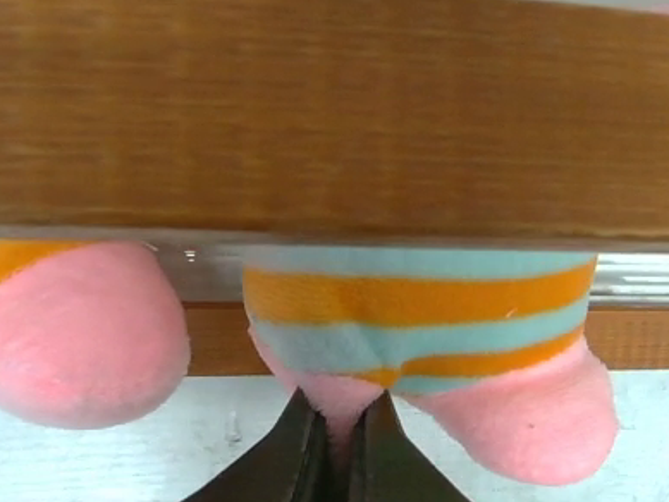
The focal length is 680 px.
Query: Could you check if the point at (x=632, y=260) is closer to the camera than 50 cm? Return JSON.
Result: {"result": true}
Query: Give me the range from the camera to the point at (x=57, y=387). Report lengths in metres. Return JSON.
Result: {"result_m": 0.113}
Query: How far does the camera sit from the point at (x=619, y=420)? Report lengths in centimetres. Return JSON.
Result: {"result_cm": 22.9}
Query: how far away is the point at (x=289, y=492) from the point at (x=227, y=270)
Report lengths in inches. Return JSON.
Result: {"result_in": 4.5}
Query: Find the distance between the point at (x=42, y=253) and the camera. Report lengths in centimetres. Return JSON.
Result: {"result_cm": 11.5}
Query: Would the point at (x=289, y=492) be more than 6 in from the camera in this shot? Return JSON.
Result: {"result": false}
